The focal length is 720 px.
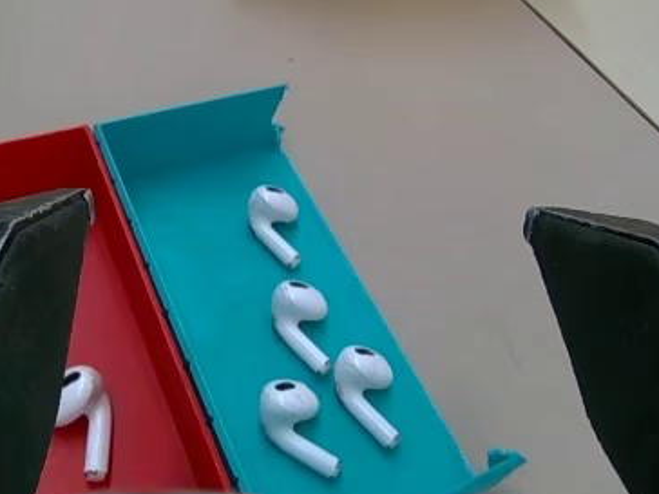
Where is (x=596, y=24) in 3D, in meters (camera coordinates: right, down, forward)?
(0.139, -0.116, 0.374)

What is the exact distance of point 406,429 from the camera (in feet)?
0.73

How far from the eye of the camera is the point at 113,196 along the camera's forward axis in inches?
8.21

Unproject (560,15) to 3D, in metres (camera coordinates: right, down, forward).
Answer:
(0.120, -0.121, 0.371)

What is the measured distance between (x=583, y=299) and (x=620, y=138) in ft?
0.84

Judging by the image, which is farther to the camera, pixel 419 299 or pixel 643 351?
pixel 419 299

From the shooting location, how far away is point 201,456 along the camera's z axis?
18.9cm

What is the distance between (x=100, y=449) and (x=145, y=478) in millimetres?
15

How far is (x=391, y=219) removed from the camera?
0.27 meters

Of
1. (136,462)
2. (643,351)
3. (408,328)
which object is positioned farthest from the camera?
(408,328)

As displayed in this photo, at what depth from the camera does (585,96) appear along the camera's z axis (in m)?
0.34

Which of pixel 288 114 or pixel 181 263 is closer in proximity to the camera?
pixel 181 263

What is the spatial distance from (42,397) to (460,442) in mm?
168

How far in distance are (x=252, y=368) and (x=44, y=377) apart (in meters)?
0.15

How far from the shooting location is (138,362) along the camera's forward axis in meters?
0.21

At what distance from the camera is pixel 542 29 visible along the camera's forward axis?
362mm

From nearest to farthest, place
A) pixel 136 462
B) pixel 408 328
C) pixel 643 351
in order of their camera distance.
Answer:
pixel 643 351 < pixel 136 462 < pixel 408 328

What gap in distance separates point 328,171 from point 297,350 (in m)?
0.08

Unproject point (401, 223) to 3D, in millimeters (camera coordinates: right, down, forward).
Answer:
(26, -9, 269)

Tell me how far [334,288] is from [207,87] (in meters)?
0.10

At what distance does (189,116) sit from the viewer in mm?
240

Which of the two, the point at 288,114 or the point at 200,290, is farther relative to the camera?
the point at 288,114

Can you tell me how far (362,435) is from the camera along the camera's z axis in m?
0.22
